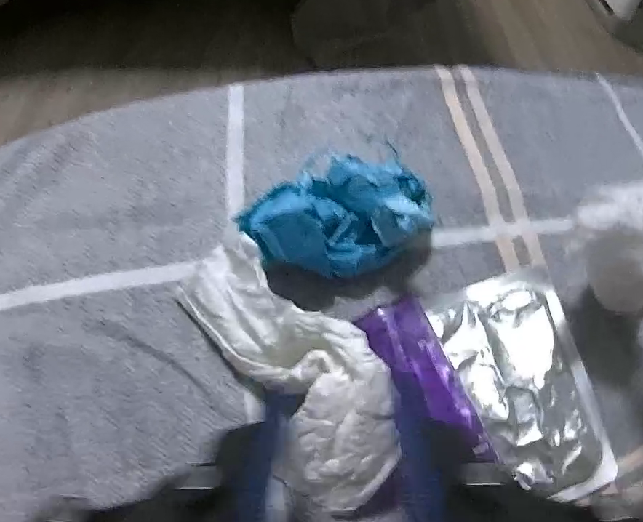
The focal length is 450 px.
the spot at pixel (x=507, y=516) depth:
6.4 cm.
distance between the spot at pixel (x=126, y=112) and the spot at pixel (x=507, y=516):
23.2 cm.
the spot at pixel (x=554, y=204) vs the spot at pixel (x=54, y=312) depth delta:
4.3 cm.
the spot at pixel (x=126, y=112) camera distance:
20.9 cm.
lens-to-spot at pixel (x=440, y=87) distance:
23.1 cm.
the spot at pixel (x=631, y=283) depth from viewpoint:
13.1 cm.
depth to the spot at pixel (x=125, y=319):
16.2 cm.
